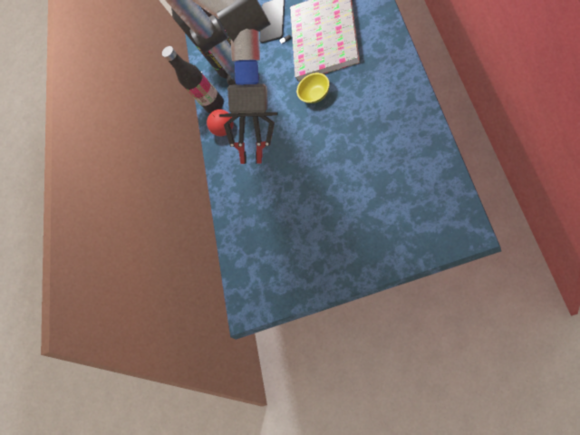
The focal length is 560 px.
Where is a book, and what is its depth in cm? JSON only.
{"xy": [323, 36], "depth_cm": 145.4}
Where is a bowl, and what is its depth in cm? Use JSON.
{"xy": [313, 88], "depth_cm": 142.3}
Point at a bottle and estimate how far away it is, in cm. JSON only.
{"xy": [194, 82], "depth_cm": 141.6}
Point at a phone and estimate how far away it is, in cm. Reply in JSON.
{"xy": [275, 19], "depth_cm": 156.7}
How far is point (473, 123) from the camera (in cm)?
204.0
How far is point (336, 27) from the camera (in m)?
1.449
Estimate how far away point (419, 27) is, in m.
2.305
